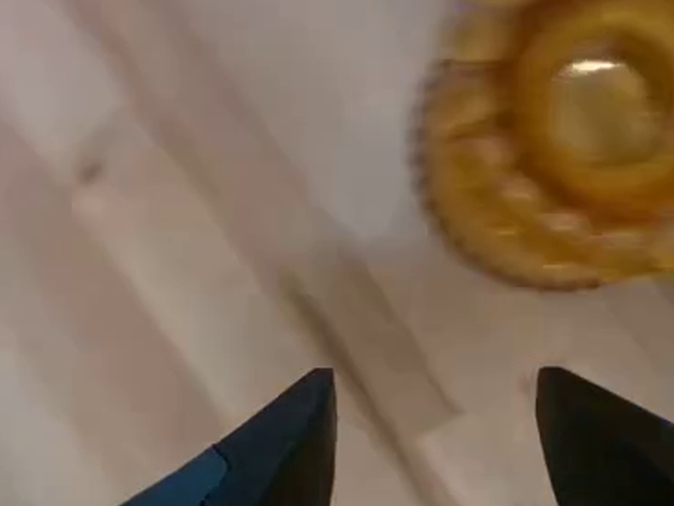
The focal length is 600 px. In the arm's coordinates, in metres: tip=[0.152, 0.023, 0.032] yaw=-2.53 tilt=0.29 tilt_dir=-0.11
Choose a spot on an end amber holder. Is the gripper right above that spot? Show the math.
End amber holder: at (643, 100)
Where the gripper would land: (471, 345)
Offset right in the image ≈ 0.037 m
Offset up in the image ≈ 0.057 m
Image right, in the arm's axes = (cos(yaw), sin(yaw)) = (cos(-2.53), sin(-2.53)) = (-0.819, -0.574)
Image up, in the arm's axes = (-sin(yaw), cos(yaw)) = (0.574, -0.819)
Move = offset right × image right + offset up × image up = 0.037 × (-0.819, -0.574) + 0.057 × (0.574, -0.819) = (0.002, -0.068) m
New position = tip + move = (0.152, 0.023) + (0.002, -0.068) = (0.154, -0.045) m
Length of the move = √(0.002² + (-0.068)²) = 0.068 m
Lined up (within 0.02 m)? 0.068 ≥ 0.02, so no
